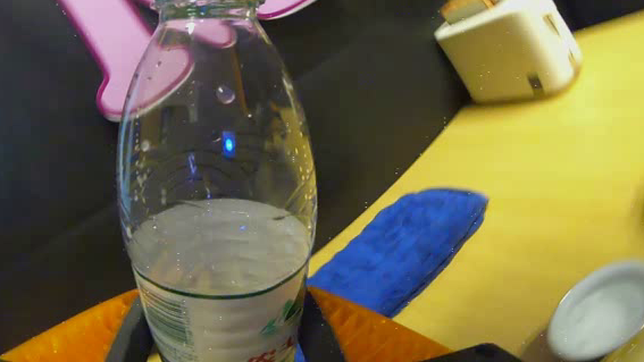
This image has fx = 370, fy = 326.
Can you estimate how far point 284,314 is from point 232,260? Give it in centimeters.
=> My estimate is 3.4 centimeters.
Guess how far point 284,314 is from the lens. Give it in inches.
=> 4.3 inches or so.
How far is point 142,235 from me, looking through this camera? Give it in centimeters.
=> Roughly 8.8 centimeters.
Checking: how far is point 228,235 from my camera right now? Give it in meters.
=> Approximately 0.088 meters.
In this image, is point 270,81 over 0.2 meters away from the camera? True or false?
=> false
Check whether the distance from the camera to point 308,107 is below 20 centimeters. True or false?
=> false
